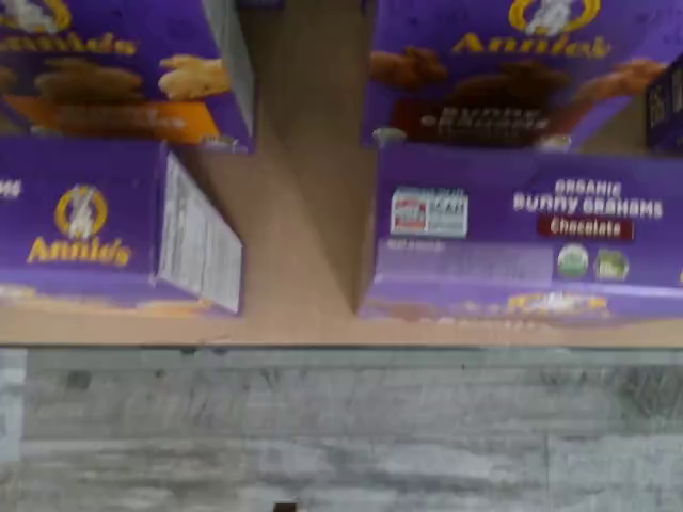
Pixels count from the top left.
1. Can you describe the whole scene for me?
Several purple Annie's boxes stand on a tan shelf, with a gap between those on the left and those on the right. One box on the right is labelled as organic chocolate bunny grahams. The lower part of the view is a grey, wood-look floor, and the picture is a little blurry.
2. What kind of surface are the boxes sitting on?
They are on a flat tan or light brown surface that looks like a shelf.
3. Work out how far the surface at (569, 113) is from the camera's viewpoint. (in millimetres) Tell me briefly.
The surface at (569, 113) lies at roughly 351 mm from the camera.
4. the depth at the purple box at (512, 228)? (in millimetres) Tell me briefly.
The purple box at (512, 228) is at a depth of 208 mm.
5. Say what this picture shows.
It shows purple boxes of Annie's snacks on a tan shelf, with a grey wood-look floor in front of it.
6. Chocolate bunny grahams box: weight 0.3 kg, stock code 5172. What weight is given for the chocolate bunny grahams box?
0.3 kg
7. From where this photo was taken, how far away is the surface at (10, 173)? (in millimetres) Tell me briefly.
Seen from the camera, the surface at (10, 173) lies at a depth of 207 mm.
